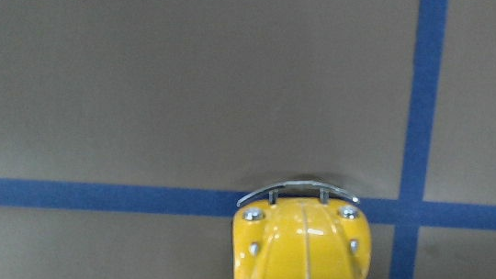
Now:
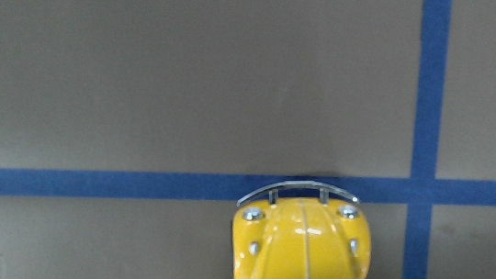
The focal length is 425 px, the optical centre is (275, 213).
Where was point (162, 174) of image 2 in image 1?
[151, 188]
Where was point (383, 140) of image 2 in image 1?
[373, 162]
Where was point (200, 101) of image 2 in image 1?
[193, 116]
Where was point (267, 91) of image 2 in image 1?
[261, 109]
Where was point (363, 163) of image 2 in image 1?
[353, 183]
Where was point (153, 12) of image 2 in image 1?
[148, 25]
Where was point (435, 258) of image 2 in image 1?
[420, 278]
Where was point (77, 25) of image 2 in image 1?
[69, 35]
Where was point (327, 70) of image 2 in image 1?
[321, 90]
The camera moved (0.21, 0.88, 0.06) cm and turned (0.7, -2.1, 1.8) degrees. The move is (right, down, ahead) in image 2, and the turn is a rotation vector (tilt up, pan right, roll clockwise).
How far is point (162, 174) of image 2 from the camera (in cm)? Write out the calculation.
Same point in image 1: (151, 188)
Lens distortion: small
With the camera's turn undone = (151, 188) rotated by (-0.7, 2.1, -1.8) degrees = (167, 197)
Parallax in y = 197 - 174 = 23 px
Pixels from centre = 197 - 213 = -16 px
Depth = (focal length · move down - pixels from centre · move ahead) / parallax = (425 · 0.88 - (-16) · 0.06) / 23 = (374 - (-0.96)) / 23 = 374.96 / 23 = 16.3 cm
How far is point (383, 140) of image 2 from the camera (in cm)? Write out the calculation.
Same point in image 1: (373, 162)
Lens distortion: small
With the camera's turn undone = (373, 162) rotated by (-0.7, 2.1, -1.8) degrees = (388, 163)
Parallax in y = 163 - 140 = 23 px
Pixels from centre = 163 - 213 = -50 px
Depth = (focal length · move down - pixels from centre · move ahead) / parallax = (425 · 0.88 - (-50) · 0.06) / 23 = (374 - (-3)) / 23 = 377 / 23 = 16.4 cm
